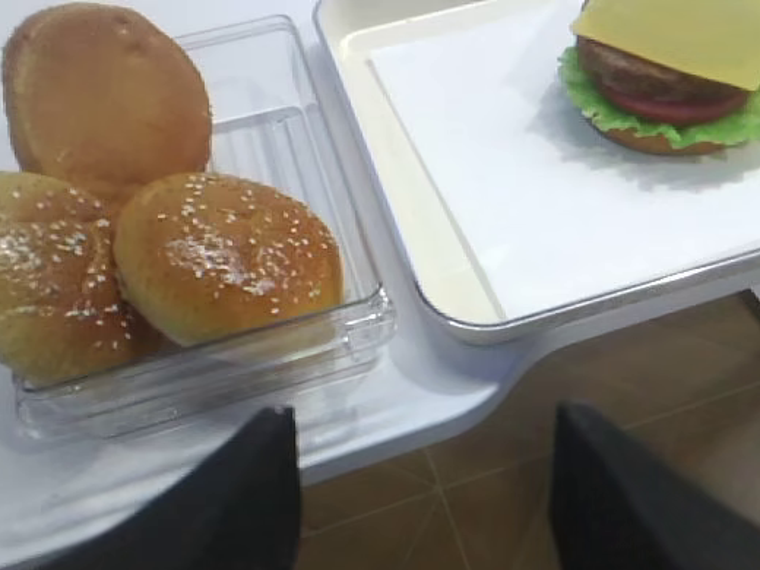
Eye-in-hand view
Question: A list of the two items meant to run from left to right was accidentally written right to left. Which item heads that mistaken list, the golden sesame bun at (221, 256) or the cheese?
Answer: the cheese

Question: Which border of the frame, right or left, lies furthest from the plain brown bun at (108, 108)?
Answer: right

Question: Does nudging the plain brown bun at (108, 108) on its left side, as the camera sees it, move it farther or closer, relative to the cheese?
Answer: closer

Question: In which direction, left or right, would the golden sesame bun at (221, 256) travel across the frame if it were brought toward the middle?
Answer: right

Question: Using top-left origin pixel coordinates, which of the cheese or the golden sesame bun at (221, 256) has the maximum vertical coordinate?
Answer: the golden sesame bun

